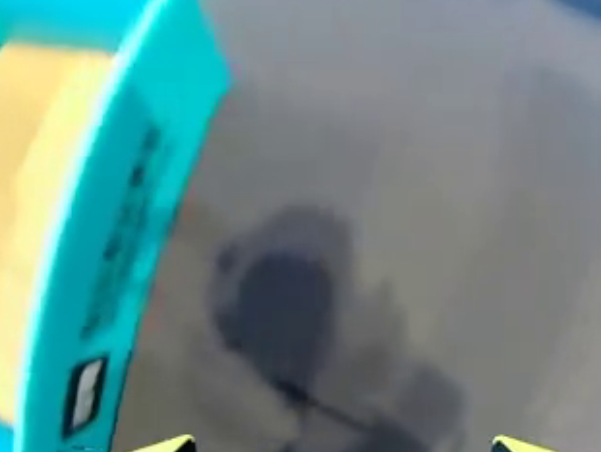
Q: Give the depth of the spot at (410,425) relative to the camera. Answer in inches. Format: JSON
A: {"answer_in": 11.3}
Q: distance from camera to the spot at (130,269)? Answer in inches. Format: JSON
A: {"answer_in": 10.2}
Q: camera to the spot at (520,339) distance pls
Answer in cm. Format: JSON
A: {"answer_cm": 29.6}
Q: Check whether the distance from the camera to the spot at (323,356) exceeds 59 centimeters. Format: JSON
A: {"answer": false}
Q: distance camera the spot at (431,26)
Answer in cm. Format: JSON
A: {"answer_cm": 33.4}
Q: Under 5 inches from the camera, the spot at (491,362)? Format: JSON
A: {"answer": false}
